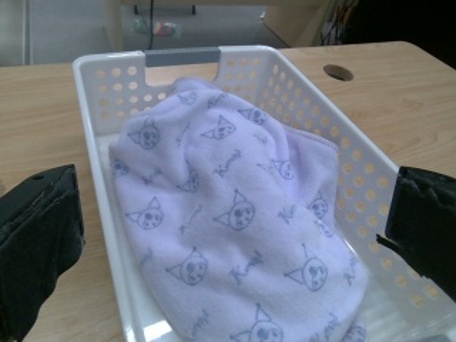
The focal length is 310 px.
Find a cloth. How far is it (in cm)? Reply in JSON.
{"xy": [254, 271], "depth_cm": 20.0}
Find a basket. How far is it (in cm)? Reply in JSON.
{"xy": [411, 312], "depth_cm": 22.9}
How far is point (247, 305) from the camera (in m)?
0.192
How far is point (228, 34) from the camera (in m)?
2.115
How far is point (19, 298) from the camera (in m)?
0.062
